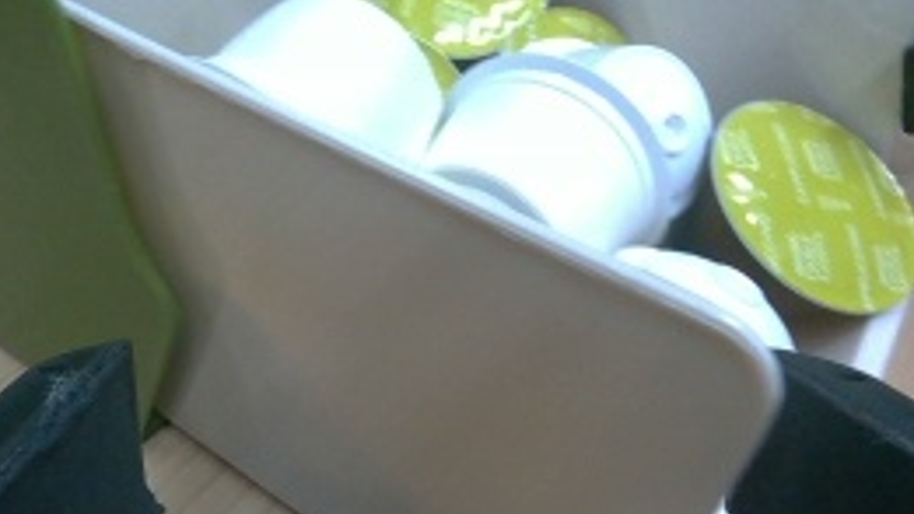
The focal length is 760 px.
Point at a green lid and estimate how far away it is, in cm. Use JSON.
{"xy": [817, 211], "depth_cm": 15.8}
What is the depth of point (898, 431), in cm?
6.4
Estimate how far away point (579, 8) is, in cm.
19.2
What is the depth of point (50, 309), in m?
0.17
